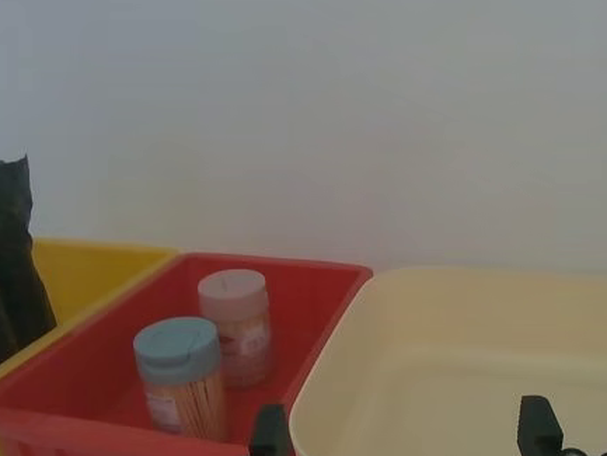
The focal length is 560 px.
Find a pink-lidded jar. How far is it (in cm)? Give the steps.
Location: (232, 295)
Edges: (230, 269), (244, 386)
Size in the image = √((244 - 230)² + (386 - 269)²) = 118 px
Real size ≈ 9.0 cm
Depth = focal length × real size / size in the image = 560 × 9.0 / 118 = 42.7 cm
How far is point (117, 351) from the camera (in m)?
0.407
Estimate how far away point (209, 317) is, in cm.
40.0
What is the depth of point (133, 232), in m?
0.597
